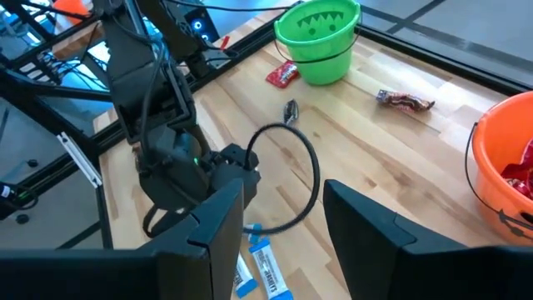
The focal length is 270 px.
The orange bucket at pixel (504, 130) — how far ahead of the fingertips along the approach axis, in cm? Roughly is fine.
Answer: 21 cm
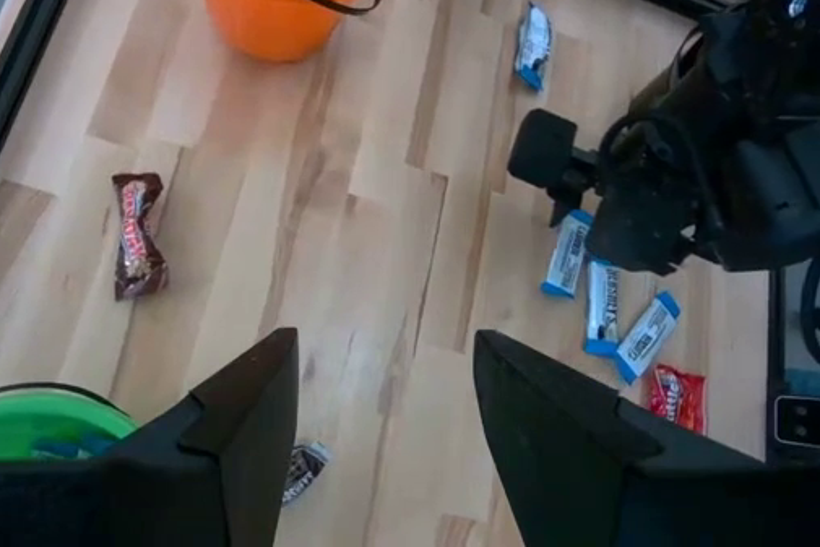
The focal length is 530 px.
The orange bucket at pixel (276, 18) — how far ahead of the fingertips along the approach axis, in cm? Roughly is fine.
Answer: 32 cm
